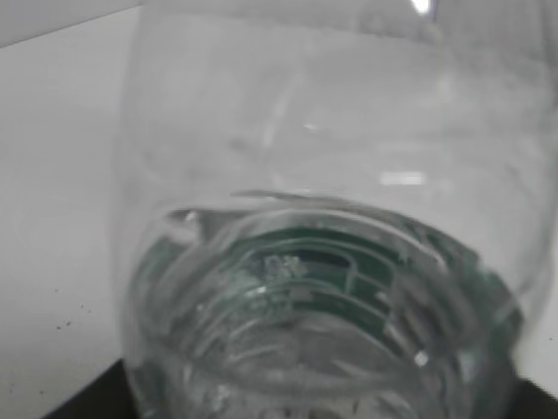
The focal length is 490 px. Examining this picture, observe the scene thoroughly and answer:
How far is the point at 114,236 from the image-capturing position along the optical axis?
239 mm

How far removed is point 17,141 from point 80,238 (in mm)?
116

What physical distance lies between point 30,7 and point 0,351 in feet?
1.381

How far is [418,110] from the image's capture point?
37.9cm

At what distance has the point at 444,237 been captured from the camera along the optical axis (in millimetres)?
251

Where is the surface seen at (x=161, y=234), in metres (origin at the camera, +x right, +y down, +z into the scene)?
(-0.056, 0.012, 0.237)

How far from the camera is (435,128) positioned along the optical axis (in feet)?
1.172

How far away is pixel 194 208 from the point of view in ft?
0.848

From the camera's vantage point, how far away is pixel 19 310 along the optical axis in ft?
0.644

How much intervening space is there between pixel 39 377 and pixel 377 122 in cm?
27.2

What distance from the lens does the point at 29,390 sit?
167 mm

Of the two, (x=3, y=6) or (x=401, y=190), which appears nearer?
(x=401, y=190)

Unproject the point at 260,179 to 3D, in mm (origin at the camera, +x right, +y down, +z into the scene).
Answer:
(-11, -18, 291)

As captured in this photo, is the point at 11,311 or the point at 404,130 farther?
the point at 404,130

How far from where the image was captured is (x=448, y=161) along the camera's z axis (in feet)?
1.052

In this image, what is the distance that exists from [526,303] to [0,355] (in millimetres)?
209

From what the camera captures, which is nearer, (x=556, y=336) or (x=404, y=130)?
(x=556, y=336)
